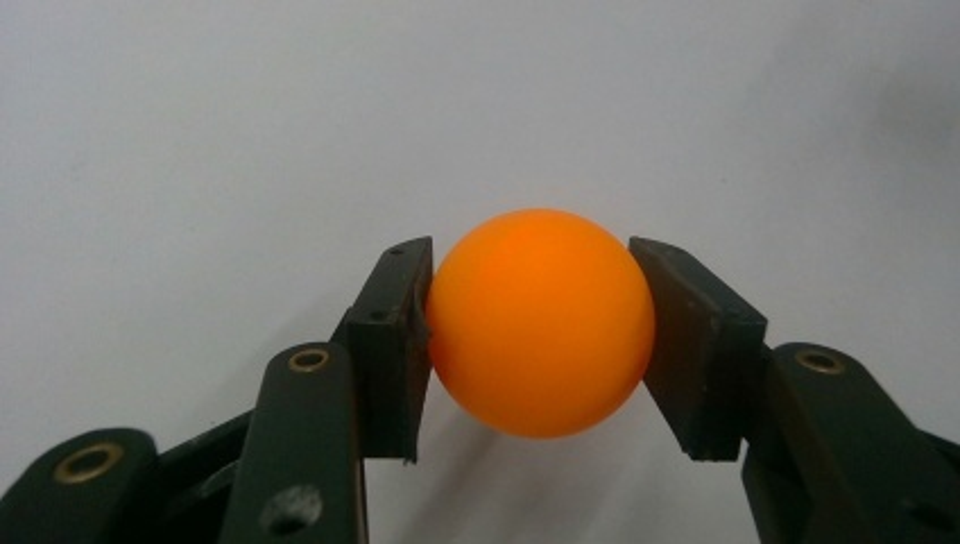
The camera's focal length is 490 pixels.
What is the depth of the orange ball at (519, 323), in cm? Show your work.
True size ≈ 4.0 cm
Edge pixels: (429, 323), (653, 323)
Size in pixels = 653 − 429 = 224 px
Distance = focal length × true size ÷ size in pixels = 490 × 4.0 ÷ 224 = 8.8 cm
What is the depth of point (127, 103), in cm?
18.2
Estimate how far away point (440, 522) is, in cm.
11.4
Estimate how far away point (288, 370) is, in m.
0.070
